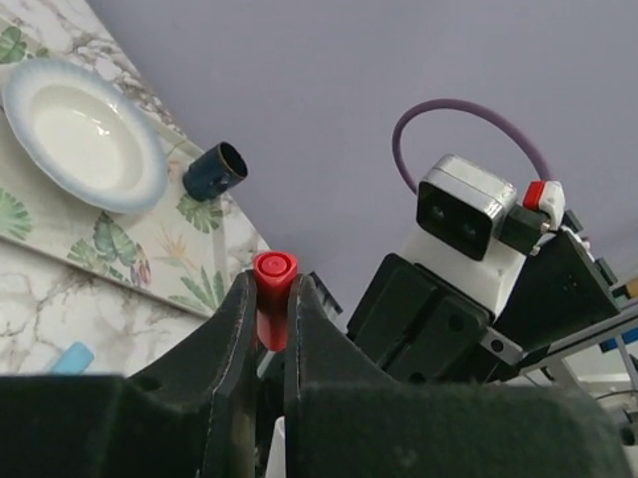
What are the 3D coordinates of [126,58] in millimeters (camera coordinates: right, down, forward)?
(-310, -289, 805)

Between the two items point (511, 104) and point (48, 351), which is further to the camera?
point (511, 104)

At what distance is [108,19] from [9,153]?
0.450 m

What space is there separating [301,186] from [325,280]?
0.180 metres

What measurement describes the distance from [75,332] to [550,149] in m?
0.700

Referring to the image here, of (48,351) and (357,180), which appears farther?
(357,180)

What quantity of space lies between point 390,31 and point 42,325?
0.616 m

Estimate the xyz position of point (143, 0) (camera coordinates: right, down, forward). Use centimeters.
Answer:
(-29.5, -40.0, 83.7)

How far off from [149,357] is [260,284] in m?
0.462

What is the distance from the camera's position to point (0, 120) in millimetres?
529

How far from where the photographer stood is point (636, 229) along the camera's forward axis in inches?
32.87

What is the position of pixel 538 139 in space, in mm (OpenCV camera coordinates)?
(334, -152, 793)

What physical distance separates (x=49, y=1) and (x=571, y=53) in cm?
75.4

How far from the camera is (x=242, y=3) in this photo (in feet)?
2.639

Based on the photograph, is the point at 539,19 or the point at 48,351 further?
the point at 539,19

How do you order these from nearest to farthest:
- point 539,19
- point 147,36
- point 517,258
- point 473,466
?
point 473,466
point 517,258
point 539,19
point 147,36

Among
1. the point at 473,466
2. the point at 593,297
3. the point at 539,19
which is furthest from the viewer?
the point at 539,19

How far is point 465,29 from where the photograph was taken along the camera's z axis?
2.471ft

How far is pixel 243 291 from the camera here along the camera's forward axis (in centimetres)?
12.5

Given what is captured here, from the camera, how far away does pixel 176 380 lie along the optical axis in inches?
2.89

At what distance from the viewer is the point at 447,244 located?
0.265 metres

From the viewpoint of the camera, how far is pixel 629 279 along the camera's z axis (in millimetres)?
878

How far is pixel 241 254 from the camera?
31.34 inches
